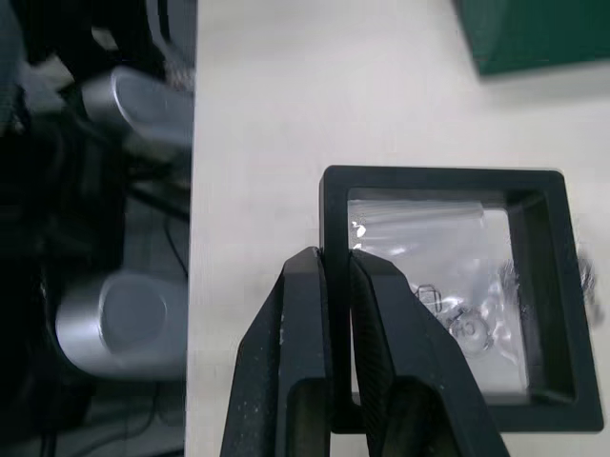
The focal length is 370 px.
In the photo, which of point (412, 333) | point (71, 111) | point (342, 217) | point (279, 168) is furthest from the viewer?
point (71, 111)

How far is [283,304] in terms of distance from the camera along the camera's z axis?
0.071 m

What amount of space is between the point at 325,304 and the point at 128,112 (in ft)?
1.322

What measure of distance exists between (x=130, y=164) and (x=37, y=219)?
13.4 cm

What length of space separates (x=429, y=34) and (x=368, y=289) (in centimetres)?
21.1

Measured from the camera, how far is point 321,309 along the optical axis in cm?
6.9

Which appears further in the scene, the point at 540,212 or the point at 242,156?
the point at 242,156

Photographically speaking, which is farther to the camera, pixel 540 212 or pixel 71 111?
pixel 71 111

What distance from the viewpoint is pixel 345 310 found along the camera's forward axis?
92 mm

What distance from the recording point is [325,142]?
20.4 cm

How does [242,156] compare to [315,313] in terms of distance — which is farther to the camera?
[242,156]

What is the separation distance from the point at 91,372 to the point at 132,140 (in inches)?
9.47

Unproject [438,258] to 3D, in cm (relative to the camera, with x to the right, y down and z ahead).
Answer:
(3.8, 0.9, 10.6)

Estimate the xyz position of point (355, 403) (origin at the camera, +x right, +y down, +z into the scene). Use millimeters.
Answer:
(12, 41, 87)

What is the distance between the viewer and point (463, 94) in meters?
0.207

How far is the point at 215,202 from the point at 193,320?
0.202 feet

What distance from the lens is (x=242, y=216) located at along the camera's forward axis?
192 mm

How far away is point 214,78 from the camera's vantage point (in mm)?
233

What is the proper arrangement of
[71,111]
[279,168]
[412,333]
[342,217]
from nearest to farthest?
[412,333] < [342,217] < [279,168] < [71,111]

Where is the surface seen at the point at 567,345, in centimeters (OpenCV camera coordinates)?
(6.5, 2.9, 9.2)

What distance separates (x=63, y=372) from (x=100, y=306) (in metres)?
0.067

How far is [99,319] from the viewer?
0.296 metres

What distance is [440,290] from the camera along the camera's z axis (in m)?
0.104
